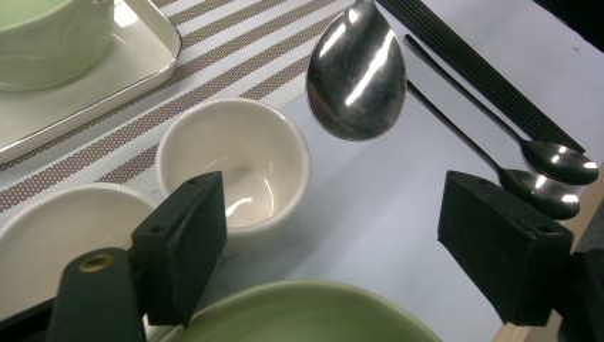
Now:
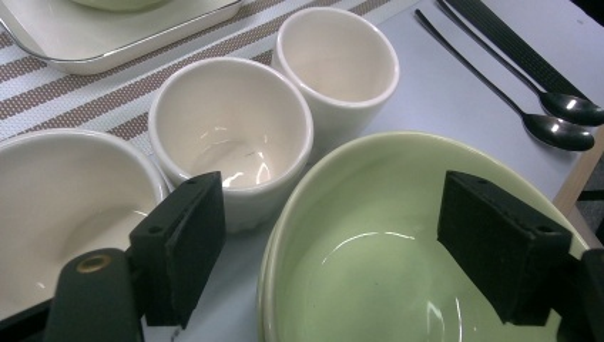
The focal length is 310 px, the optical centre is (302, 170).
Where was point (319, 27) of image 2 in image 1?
[226, 119]
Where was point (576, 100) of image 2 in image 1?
[563, 151]
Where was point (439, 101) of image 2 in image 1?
[400, 163]
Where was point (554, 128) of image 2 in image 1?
[535, 189]
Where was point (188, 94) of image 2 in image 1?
[48, 229]
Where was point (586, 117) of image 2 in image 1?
[572, 174]
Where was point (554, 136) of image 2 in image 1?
[534, 197]
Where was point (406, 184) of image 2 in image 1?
[310, 320]
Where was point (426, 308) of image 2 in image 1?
out of view
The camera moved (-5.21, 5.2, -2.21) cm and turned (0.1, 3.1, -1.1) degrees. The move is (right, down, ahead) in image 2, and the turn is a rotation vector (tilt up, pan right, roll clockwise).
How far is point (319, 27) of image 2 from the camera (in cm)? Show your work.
In image 1: (226, 119)
Lens distortion: small
With the camera's turn undone = (226, 119) rotated by (-0.1, -3.1, 1.1) degrees = (209, 117)
Parallax in x = 209 - 319 = -110 px
Pixels from centre = 209 - 302 = -93 px
Depth = (focal length · move right - pixels from centre · move ahead) / parallax = (310 · (-5.21) - (-93) · (-2.21)) / (-110) = (-1615.1 - 205.53) / (-110) = -1820.63 / (-110) = 16.6 cm
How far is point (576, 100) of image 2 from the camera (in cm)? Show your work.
In image 1: (563, 151)
Lens distortion: small
With the camera's turn undone = (563, 151) rotated by (-0.1, -3.1, 1.1) degrees = (536, 157)
Parallax in y = 157 - 100 = 57 px
Pixels from centre = 157 - 170 = -13 px
Depth = (focal length · move down - pixels from centre · move ahead) / parallax = (310 · 5.2 - (-13) · (-2.21)) / 57 = (1612 - 28.73) / 57 = 1583.27 / 57 = 27.8 cm
